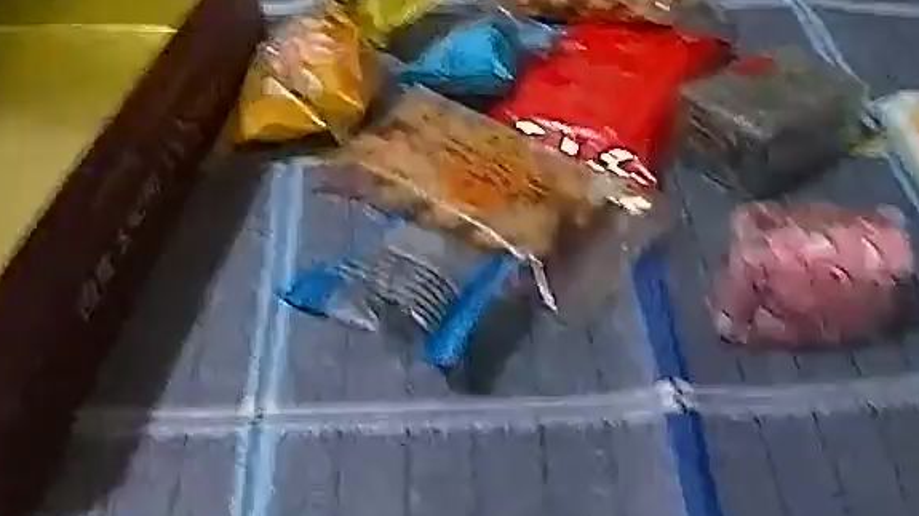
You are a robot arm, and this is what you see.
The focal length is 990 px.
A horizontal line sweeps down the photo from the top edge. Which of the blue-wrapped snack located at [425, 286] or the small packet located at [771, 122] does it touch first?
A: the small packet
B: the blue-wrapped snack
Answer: A
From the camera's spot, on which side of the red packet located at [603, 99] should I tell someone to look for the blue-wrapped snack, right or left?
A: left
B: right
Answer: A
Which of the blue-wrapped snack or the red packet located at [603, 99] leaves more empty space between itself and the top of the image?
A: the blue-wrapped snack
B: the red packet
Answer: A
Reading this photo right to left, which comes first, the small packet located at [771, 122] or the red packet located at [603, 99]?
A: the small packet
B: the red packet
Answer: A
